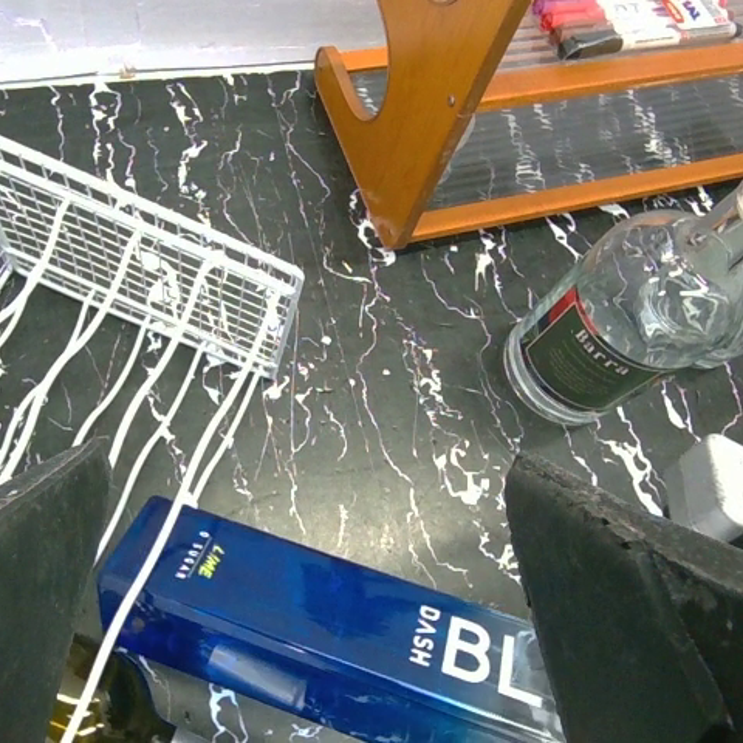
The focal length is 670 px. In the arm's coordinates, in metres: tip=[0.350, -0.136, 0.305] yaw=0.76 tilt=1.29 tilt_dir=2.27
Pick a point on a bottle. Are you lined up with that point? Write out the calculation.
Bottle: pixel (646, 305)
Where the gripper would land if it went straight down: (238, 567)
Error right in the image ≈ 0.216 m
Error up in the image ≈ 0.139 m
Image right, in the arm's axes = (cos(yaw), sin(yaw)) = (cos(0.76), sin(0.76)) = (0.725, 0.689)
Image up, in the arm's axes = (-sin(yaw), cos(yaw)) = (-0.689, 0.725)
Move = error right * image right + error up * image up = 0.216 * (0.725, 0.689) + 0.139 * (-0.689, 0.725) = (0.061, 0.250) m
Goal = tip + move = (0.350, -0.136) + (0.061, 0.250) = (0.411, 0.114) m
Length of the move = sqrt(0.061^2 + 0.250^2) = 0.257 m
Lined up (within 0.02 m)? 0.257 >= 0.02, so no
